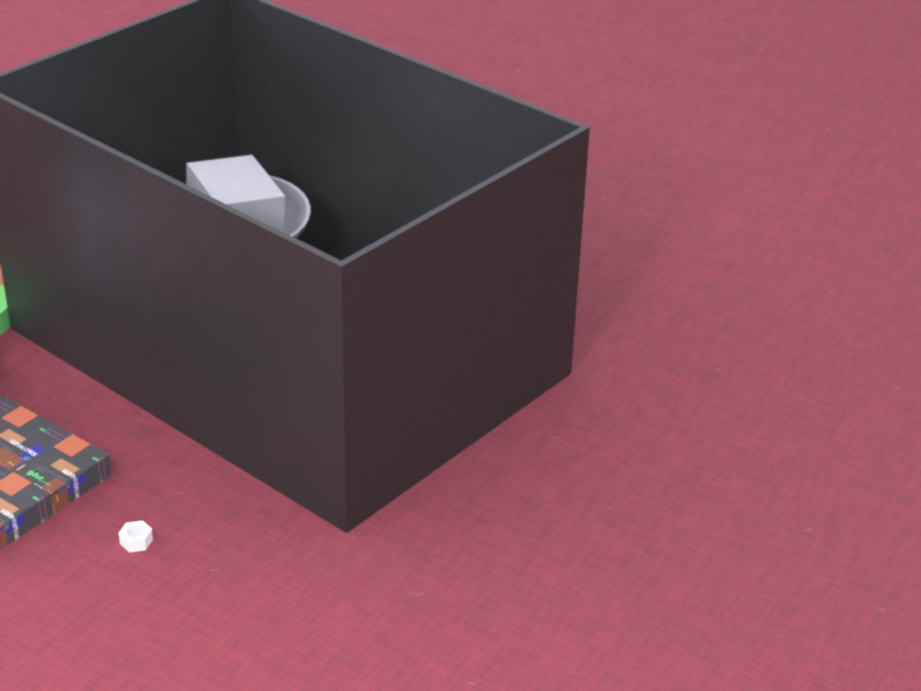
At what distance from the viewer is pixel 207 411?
121.7 cm

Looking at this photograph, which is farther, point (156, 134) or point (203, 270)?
point (156, 134)

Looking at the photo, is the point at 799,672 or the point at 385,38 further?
the point at 385,38

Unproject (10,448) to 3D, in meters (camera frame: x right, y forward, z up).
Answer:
(-0.325, 1.202, -0.074)

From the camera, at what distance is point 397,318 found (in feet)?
3.643

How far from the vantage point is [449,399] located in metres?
1.201

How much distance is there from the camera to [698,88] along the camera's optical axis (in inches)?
69.51

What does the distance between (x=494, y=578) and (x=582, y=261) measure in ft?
1.386

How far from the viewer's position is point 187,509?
1182mm

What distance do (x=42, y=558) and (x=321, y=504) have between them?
0.636 feet

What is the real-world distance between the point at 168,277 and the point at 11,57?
0.722m

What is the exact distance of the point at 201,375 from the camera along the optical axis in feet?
3.941

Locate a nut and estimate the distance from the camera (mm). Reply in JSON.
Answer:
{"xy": [136, 531], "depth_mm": 1154}

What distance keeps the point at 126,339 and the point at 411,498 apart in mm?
250

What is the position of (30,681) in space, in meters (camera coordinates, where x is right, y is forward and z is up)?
(-0.270, 1.042, -0.211)

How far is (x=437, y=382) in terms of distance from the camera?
1.180 metres

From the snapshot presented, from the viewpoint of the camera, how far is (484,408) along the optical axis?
1245mm

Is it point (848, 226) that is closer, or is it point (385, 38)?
point (848, 226)
